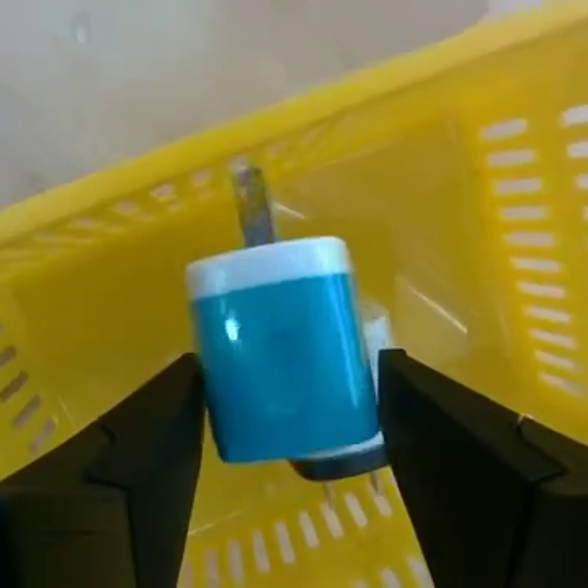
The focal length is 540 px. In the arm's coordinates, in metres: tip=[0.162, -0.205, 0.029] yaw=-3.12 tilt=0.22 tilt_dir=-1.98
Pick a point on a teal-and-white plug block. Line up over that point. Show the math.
Teal-and-white plug block: at (285, 347)
Spot straight below the gripper: (304, 379)
Offset right in the image ≈ -0.007 m
Offset up in the image ≈ 0.012 m
Image right, in the arm's axes = (cos(yaw), sin(yaw)) = (cos(-3.12), sin(-3.12)) = (-1.000, -0.022)
Image up, in the arm's axes = (-sin(yaw), cos(yaw)) = (0.022, -1.000)
Move = offset right × image right + offset up × image up = -0.007 × (-1.000, -0.022) + 0.012 × (0.022, -1.000) = (0.007, -0.012) m
Target = tip + move = (0.162, -0.205) + (0.007, -0.012) = (0.169, -0.217) m
Length of the move = √(0.007² + (-0.012)²) = 0.014 m
Already lined up (within 0.02 m)? 0.014 < 0.02, so yes
